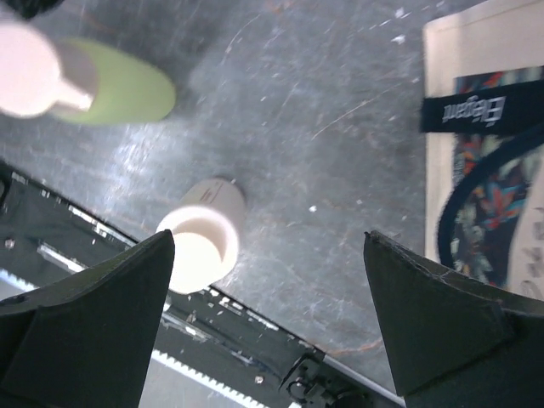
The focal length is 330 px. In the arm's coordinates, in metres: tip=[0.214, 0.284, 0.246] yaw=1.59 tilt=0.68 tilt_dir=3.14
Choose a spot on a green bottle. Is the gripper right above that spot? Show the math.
Green bottle: pixel (119, 88)
Where the gripper would land: (265, 177)
Offset right in the image ≈ -0.104 m
Offset up in the image ≈ 0.079 m
Image right, in the arm's axes = (cos(yaw), sin(yaw)) = (cos(1.59), sin(1.59)) = (-0.019, 1.000)
Image up, in the arm's axes = (-sin(yaw), cos(yaw)) = (-1.000, -0.019)
Move = offset right * image right + offset up * image up = -0.104 * (-0.019, 1.000) + 0.079 * (-1.000, -0.019) = (-0.077, -0.106) m
New position = tip + move = (0.214, 0.284) + (-0.077, -0.106) = (0.137, 0.178) m
Distance to move = sqrt((-0.077)^2 + (-0.106)^2) = 0.131 m
Lined up (within 0.02 m)? 0.131 >= 0.02, so no
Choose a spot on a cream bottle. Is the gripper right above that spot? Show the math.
Cream bottle: pixel (204, 237)
Where the gripper would land: (265, 177)
Offset right in the image ≈ -0.043 m
Offset up in the image ≈ -0.024 m
Image right, in the arm's axes = (cos(yaw), sin(yaw)) = (cos(1.59), sin(1.59)) = (-0.019, 1.000)
Image up, in the arm's axes = (-sin(yaw), cos(yaw)) = (-1.000, -0.019)
Move = offset right * image right + offset up * image up = -0.043 * (-0.019, 1.000) + (-0.024) * (-1.000, -0.019) = (0.025, -0.043) m
New position = tip + move = (0.214, 0.284) + (0.025, -0.043) = (0.239, 0.241) m
Distance to move = sqrt(0.025^2 + (-0.043)^2) = 0.050 m
Lined up (within 0.02 m)? 0.050 >= 0.02, so no
